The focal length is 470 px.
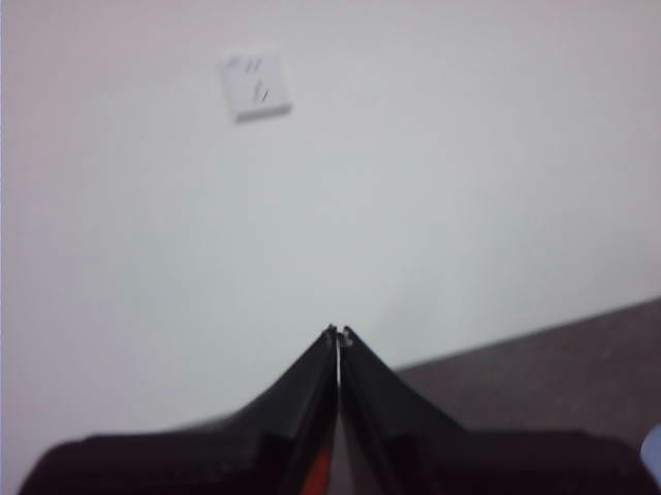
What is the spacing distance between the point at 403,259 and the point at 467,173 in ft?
0.587

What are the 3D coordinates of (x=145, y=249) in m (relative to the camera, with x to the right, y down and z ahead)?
(-0.290, 0.001, 0.706)

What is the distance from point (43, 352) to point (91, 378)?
78mm

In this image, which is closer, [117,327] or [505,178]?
[117,327]

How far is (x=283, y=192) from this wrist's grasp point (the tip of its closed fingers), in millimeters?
616

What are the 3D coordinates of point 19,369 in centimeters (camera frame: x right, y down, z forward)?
(-47.3, 18.1, 69.7)

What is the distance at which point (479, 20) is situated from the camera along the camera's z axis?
75.0 centimetres

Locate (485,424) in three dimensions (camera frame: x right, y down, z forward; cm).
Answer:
(20.4, 24.4, 65.1)

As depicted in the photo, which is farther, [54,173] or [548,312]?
[548,312]

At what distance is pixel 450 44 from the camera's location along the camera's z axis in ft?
2.452

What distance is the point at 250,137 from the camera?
0.709 m

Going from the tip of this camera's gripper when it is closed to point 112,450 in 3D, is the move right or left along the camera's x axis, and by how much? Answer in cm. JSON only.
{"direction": "left", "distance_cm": 2.6}

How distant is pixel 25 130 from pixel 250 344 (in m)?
0.448

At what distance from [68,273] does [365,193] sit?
0.461m

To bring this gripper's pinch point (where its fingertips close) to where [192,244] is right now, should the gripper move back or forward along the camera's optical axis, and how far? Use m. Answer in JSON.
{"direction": "forward", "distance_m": 0.585}

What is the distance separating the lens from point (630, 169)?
2.782ft

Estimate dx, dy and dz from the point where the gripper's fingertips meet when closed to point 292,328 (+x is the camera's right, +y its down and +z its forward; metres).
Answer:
(-0.075, 0.106, 0.639)

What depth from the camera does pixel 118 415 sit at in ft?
2.424

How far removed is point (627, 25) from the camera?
0.805 meters

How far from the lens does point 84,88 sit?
65.8cm

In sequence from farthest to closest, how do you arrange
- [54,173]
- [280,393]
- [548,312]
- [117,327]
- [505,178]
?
[548,312], [505,178], [117,327], [54,173], [280,393]

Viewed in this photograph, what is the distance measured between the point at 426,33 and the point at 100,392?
75.3 centimetres

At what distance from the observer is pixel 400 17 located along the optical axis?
0.725m

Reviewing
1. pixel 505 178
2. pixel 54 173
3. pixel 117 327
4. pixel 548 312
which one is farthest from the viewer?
pixel 548 312

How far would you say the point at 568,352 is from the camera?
0.804m

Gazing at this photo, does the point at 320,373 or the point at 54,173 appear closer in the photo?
the point at 320,373

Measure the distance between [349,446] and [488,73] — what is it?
0.775 meters
